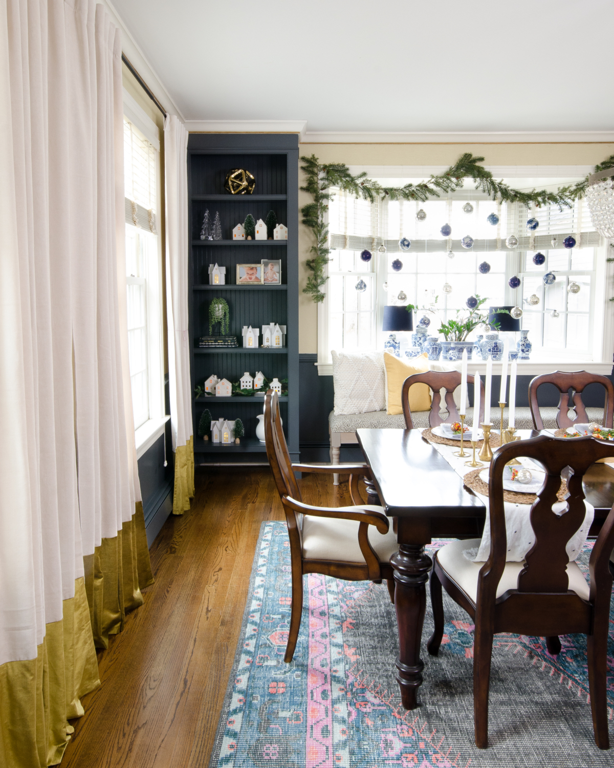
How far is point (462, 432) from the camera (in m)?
2.379
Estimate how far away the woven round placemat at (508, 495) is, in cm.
189.8
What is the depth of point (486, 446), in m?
2.291
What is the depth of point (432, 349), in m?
4.797
